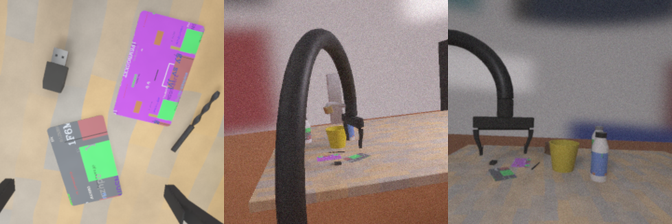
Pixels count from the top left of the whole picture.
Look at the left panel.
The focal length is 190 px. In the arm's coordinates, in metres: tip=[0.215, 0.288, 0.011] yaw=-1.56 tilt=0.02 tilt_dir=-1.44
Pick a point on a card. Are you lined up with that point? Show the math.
Card: at (85, 160)
Where the gripper would land: (88, 157)
Gap right in the image ≈ -0.003 m
Gap up in the image ≈ -0.003 m
Image right, in the arm's axes = (cos(yaw), sin(yaw)) = (cos(-1.56), sin(-1.56)) = (0.011, -1.000)
Image up, in the arm's axes = (-sin(yaw), cos(yaw)) = (1.000, 0.011)
Move = gap right × image right + gap up × image up = -0.003 × (0.011, -1.000) + (-0.003) × (1.000, 0.011) = (-0.003, 0.003) m
New position = tip + move = (0.215, 0.288) + (-0.003, 0.003) = (0.212, 0.291) m
Length of the move = √((-0.003)² + 0.003²) = 0.004 m
Lined up (within 0.02 m)? 0.004 < 0.02, so yes
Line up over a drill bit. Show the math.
Drill bit: at (194, 122)
Where the gripper would land: (88, 157)
Gap right in the image ≈ 0.092 m
Gap up in the image ≈ 0.038 m
Image right, in the arm's axes = (cos(yaw), sin(yaw)) = (cos(-1.56), sin(-1.56)) = (0.011, -1.000)
Image up, in the arm's axes = (-sin(yaw), cos(yaw)) = (1.000, 0.011)
Move = gap right × image right + gap up × image up = 0.092 × (0.011, -1.000) + 0.038 × (1.000, 0.011) = (0.039, -0.092) m
New position = tip + move = (0.215, 0.288) + (0.039, -0.092) = (0.254, 0.196) m
Length of the move = √(0.039² + (-0.092)²) = 0.100 m
Lined up before moving (within 0.02 m)? 0.100 ≥ 0.02, so no
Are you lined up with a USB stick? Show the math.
USB stick: at (56, 71)
Where the gripper would land: (88, 157)
Gap right in the image ≈ -0.029 m
Gap up in the image ≈ 0.078 m
Image right, in the arm's axes = (cos(yaw), sin(yaw)) = (cos(-1.56), sin(-1.56)) = (0.011, -1.000)
Image up, in the arm's axes = (-sin(yaw), cos(yaw)) = (1.000, 0.011)
Move = gap right × image right + gap up × image up = -0.029 × (0.011, -1.000) + 0.078 × (1.000, 0.011) = (0.078, 0.030) m
New position = tip + move = (0.215, 0.288) + (0.078, 0.030) = (0.293, 0.318) m
Length of the move = √(0.078² + 0.030²) = 0.084 m
Lined up (within 0.02 m)? 0.084 ≥ 0.02, so no
